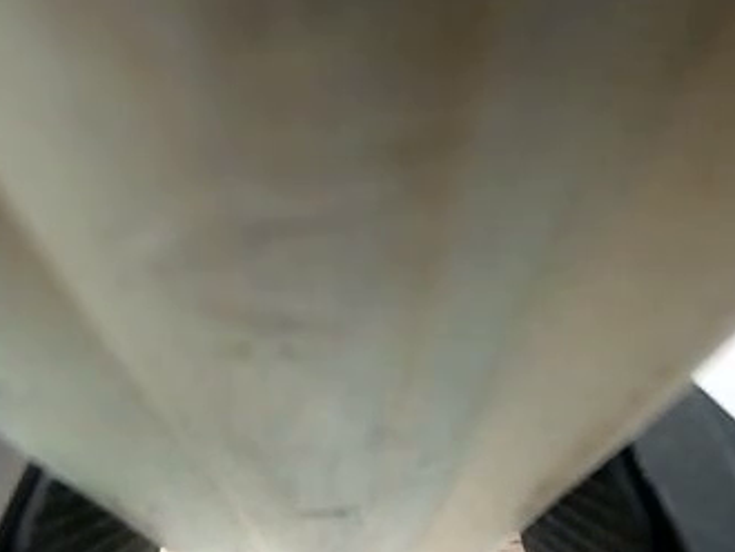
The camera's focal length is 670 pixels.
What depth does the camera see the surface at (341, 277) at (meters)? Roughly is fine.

roughly 0.05 m

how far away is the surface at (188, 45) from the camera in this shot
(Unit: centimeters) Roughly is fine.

roughly 5 cm

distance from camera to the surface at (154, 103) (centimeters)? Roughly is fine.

roughly 5 cm

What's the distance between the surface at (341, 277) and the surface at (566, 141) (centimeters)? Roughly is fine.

roughly 2 cm

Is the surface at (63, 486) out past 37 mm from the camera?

yes

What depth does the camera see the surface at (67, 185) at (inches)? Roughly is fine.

roughly 2 in

